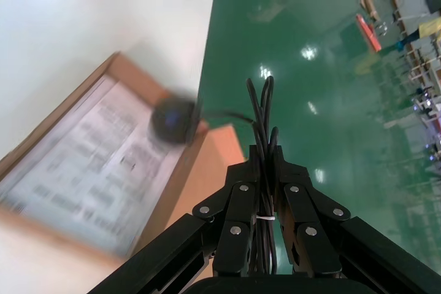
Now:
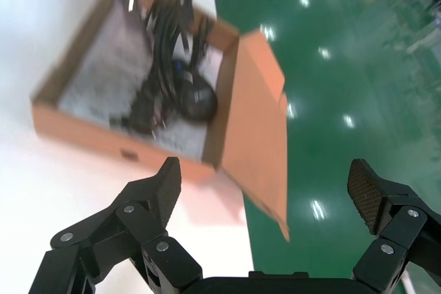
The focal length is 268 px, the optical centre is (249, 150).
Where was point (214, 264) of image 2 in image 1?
out of view
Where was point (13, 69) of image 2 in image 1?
out of view
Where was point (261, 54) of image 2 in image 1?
[232, 141]
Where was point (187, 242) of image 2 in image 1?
out of view
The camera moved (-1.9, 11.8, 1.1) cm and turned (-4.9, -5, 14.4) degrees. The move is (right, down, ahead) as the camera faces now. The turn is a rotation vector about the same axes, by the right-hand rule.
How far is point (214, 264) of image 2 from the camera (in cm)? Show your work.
In image 1: out of view, so can't triangulate
Depth by eye ≈ 29.7 cm
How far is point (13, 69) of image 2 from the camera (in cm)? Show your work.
In image 1: out of view, so can't triangulate
Depth by eye ≈ 26.2 cm
